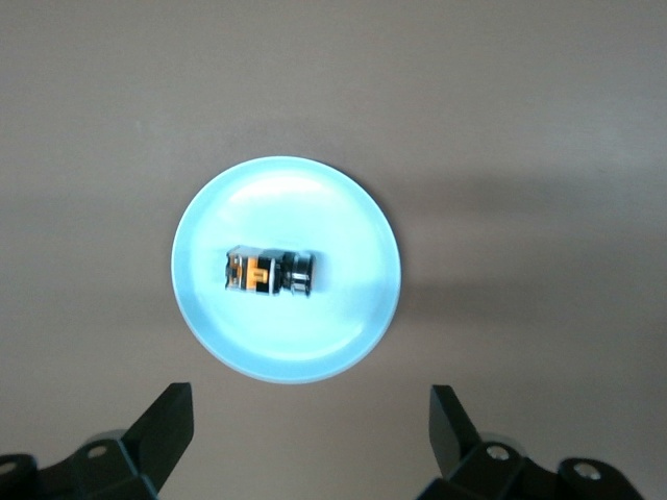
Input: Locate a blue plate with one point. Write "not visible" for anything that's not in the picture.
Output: <314, 349>
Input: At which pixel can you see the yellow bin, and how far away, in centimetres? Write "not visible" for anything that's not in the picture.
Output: not visible
